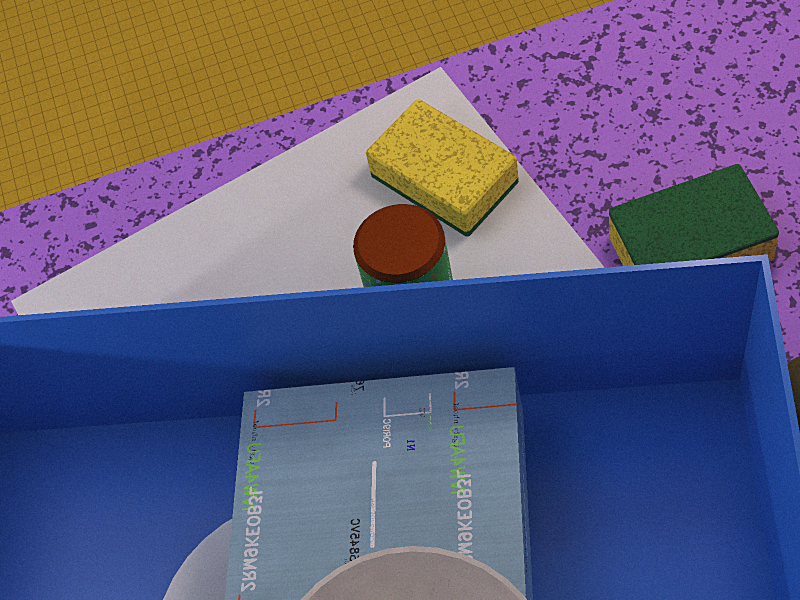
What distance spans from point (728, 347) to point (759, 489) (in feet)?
0.333

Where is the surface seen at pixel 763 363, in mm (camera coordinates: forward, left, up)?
(910, -238, -42)

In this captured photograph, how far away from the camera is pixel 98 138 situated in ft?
6.809

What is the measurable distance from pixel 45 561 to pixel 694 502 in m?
0.475

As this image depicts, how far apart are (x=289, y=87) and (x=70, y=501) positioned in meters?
1.137

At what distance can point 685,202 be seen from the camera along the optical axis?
42.02 inches

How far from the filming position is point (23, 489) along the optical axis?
3.465ft

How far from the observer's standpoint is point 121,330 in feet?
3.106

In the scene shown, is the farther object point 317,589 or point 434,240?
point 434,240

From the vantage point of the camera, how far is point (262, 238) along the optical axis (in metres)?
1.148

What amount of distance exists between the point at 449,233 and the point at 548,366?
0.174m

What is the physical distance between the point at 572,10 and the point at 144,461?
1.255 meters

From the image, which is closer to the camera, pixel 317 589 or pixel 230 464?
pixel 317 589

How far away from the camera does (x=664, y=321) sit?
0.950 m

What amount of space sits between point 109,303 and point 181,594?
271mm

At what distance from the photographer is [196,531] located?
1.021 m

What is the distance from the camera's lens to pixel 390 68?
207.2 cm

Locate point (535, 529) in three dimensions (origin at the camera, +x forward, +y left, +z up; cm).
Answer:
(98.8, -9.7, -16.4)

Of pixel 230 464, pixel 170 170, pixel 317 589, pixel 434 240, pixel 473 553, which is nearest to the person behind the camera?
pixel 317 589

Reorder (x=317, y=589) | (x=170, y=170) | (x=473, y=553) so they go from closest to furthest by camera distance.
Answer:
(x=317, y=589) < (x=473, y=553) < (x=170, y=170)

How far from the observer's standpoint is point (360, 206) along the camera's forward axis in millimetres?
1151

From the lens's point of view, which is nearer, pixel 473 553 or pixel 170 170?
pixel 473 553

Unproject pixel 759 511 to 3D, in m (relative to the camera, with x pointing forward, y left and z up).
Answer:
(0.974, -0.252, -0.149)
